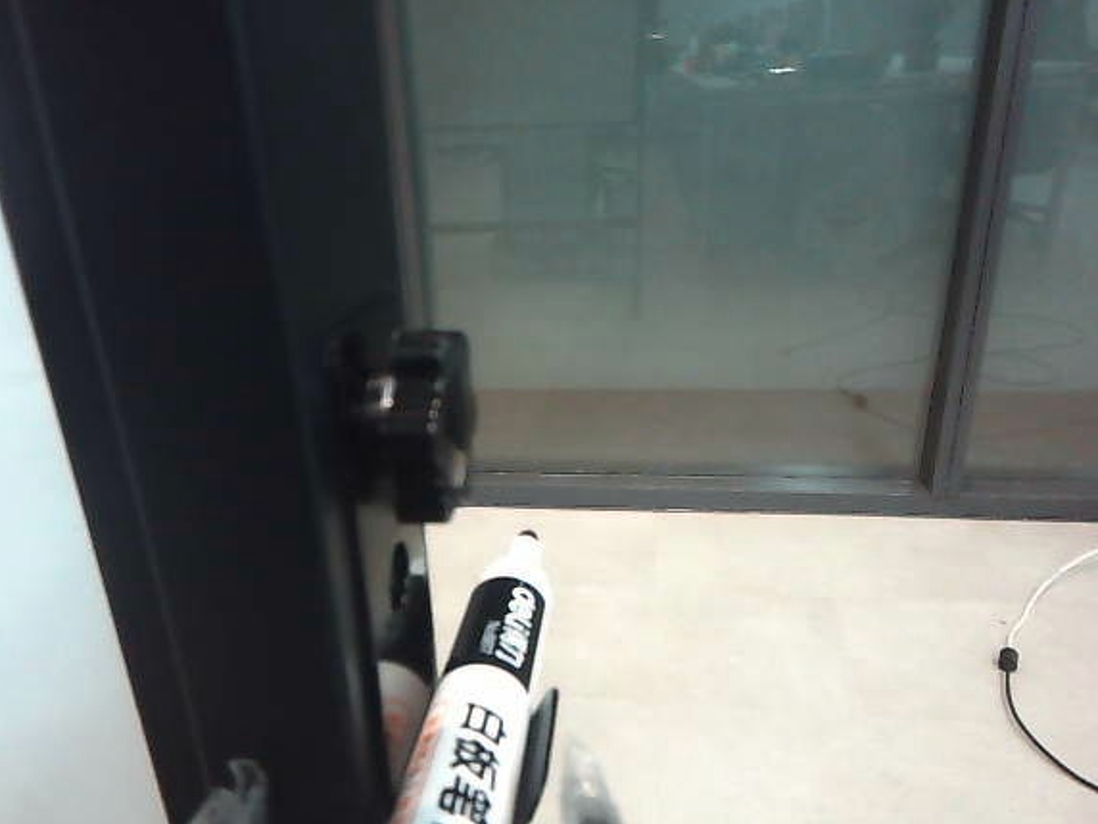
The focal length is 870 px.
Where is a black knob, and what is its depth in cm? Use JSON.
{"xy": [417, 406], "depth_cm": 9.4}
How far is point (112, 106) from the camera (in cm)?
7.2
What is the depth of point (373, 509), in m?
0.100
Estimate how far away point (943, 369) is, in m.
1.699
